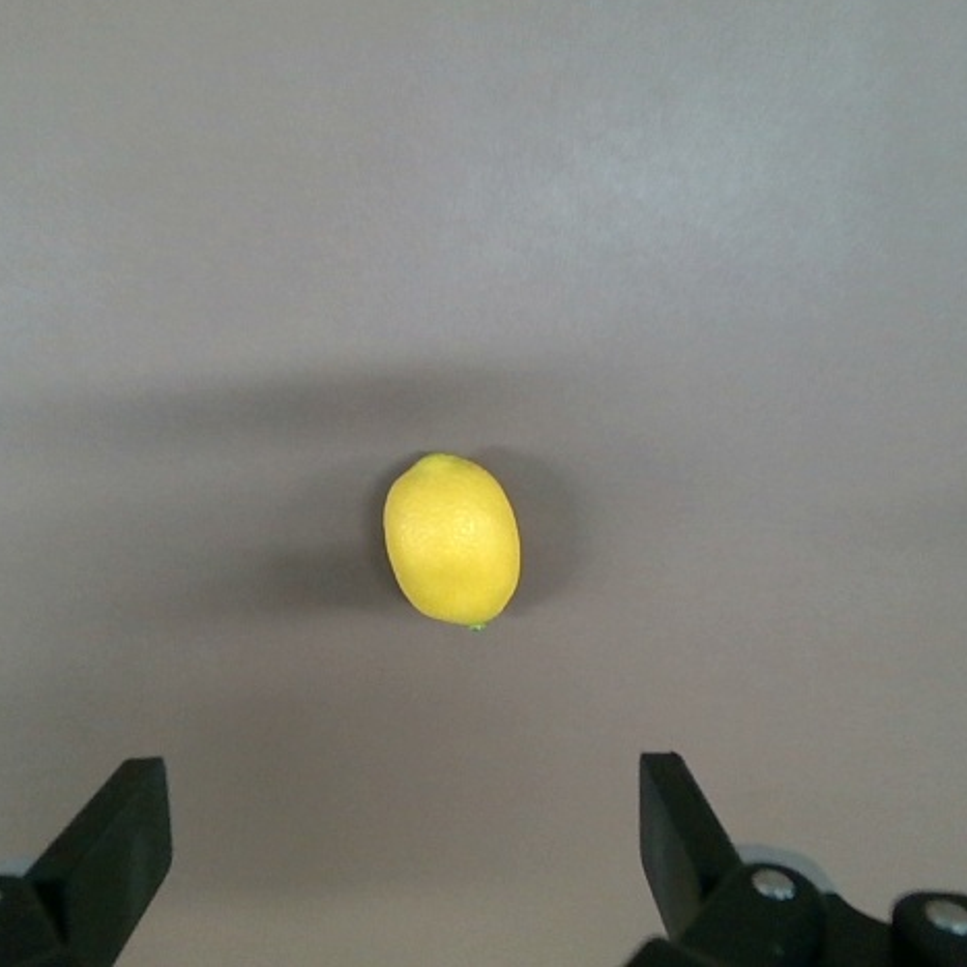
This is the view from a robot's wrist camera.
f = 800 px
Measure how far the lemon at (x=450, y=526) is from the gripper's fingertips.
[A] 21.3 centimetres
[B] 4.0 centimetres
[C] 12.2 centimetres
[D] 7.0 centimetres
A
